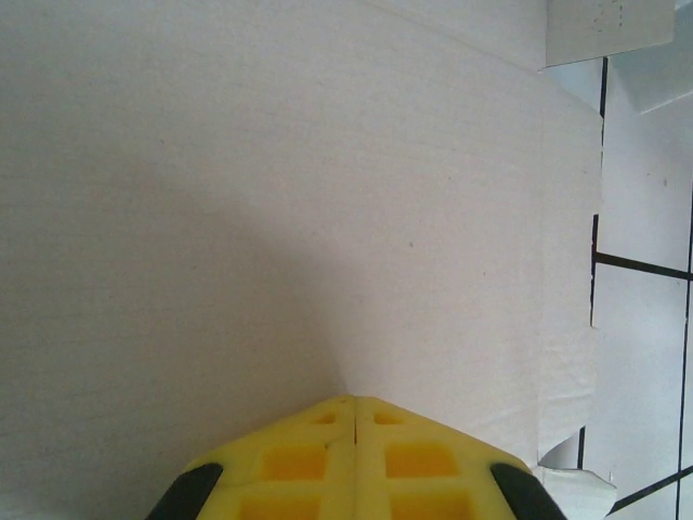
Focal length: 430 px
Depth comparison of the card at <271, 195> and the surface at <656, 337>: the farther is the surface at <656, 337>.
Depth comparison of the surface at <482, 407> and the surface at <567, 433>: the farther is the surface at <567, 433>.
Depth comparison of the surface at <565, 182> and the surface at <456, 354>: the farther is the surface at <565, 182>.
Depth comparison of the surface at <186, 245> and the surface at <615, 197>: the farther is the surface at <615, 197>.
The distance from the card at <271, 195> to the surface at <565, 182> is 0.113 m.
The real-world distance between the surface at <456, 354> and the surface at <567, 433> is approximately 0.070 m.
